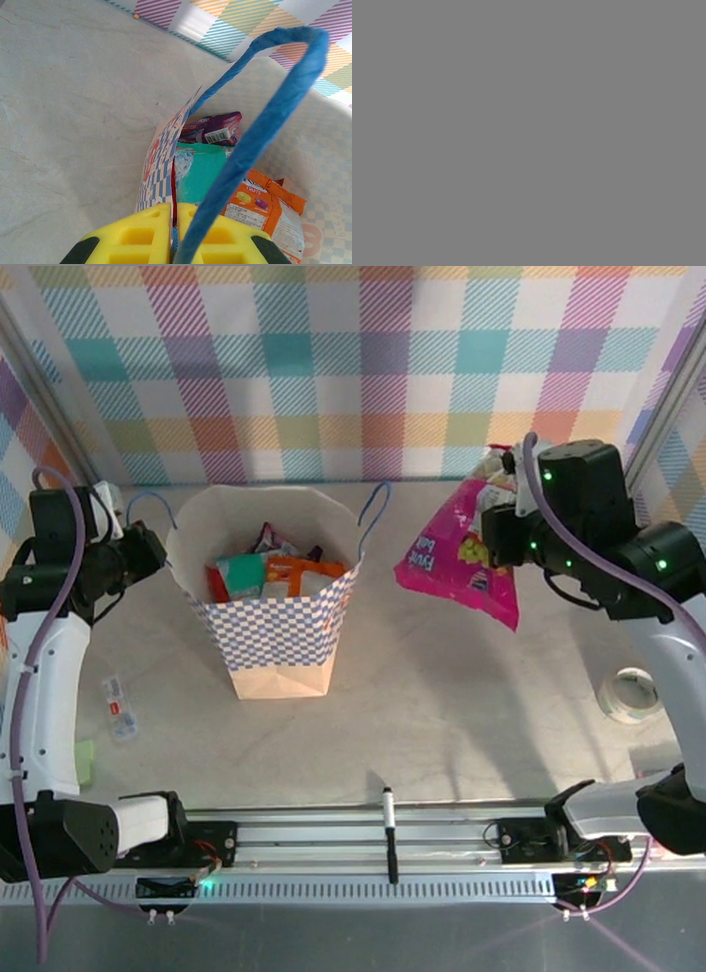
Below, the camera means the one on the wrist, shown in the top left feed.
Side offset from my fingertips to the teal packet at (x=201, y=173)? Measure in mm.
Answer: right: 33
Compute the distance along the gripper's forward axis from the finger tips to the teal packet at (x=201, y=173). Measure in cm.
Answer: 14.2
